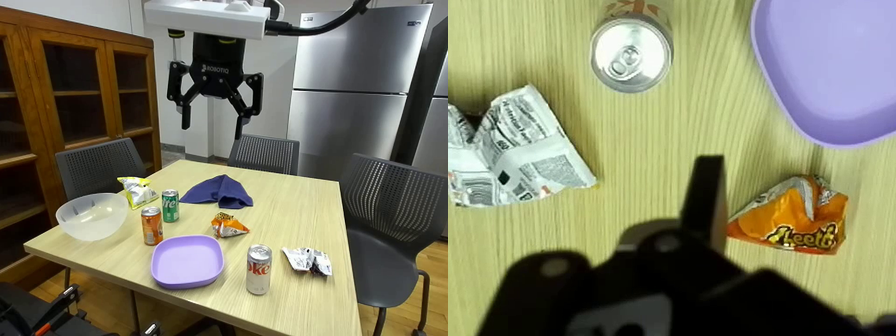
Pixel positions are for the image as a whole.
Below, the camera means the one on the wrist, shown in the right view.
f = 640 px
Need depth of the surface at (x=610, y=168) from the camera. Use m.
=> Estimated at 0.593 meters.
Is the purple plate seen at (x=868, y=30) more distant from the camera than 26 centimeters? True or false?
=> True
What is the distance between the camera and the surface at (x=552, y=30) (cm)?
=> Somewhere near 53.0 centimeters.
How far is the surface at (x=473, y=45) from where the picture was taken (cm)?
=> Estimated at 53.9 centimeters.
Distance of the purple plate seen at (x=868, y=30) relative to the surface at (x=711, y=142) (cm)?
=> Somewhere around 17.1 centimeters.
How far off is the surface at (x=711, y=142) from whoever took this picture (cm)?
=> Approximately 57.6 centimeters.
